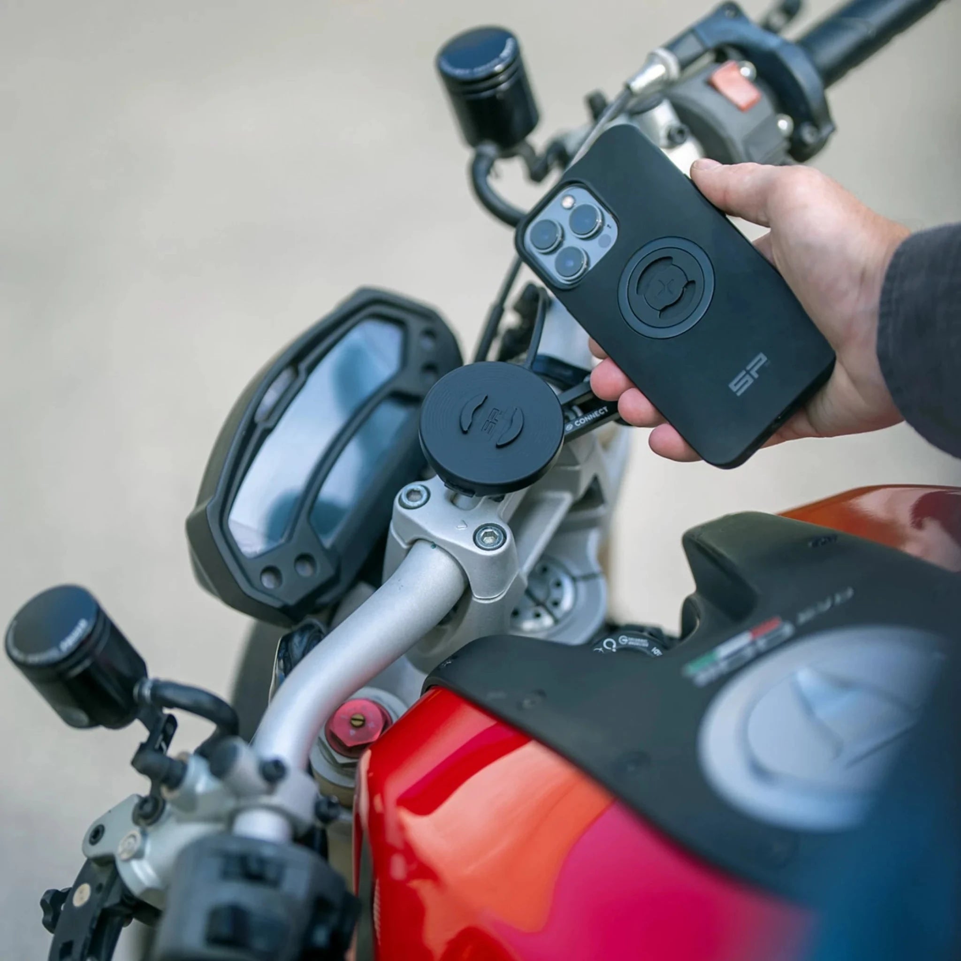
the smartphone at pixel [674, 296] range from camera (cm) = 67.9
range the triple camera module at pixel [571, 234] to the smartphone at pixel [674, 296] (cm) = 5.8
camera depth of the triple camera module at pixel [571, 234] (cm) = 70.1
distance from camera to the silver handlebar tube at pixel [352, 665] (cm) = 59.7
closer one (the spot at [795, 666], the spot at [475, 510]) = spot at [795, 666]
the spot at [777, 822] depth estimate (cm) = 50.9
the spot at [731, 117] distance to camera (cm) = 78.6
